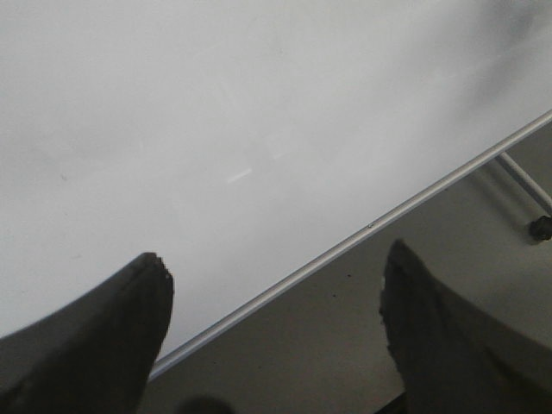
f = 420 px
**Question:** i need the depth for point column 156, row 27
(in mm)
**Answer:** Its depth is about 294 millimeters.

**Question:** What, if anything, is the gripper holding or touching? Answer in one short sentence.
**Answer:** The gripper doesn't appear to be holding anything.

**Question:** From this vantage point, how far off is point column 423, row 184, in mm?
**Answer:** The depth is 500 millimeters.

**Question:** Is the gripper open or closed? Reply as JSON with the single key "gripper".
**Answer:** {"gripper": "open"}

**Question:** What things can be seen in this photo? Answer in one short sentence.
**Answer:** A white panel with a metal edge, a thin metal leg with a dark foot, a dark grey floor and two blurry black gripper fingers are in view.

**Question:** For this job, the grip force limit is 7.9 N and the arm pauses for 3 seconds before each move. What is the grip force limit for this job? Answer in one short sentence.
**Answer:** The grip force limit is 7.9 N.

